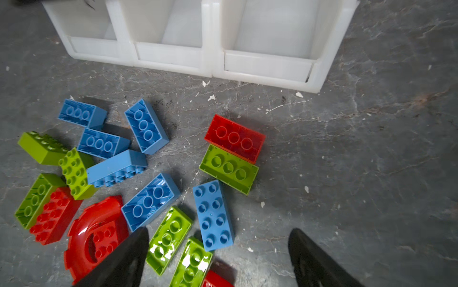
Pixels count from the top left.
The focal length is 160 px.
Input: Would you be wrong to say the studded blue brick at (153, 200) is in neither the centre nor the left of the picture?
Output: yes
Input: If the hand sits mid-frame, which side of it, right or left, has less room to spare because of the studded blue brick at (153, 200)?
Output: left
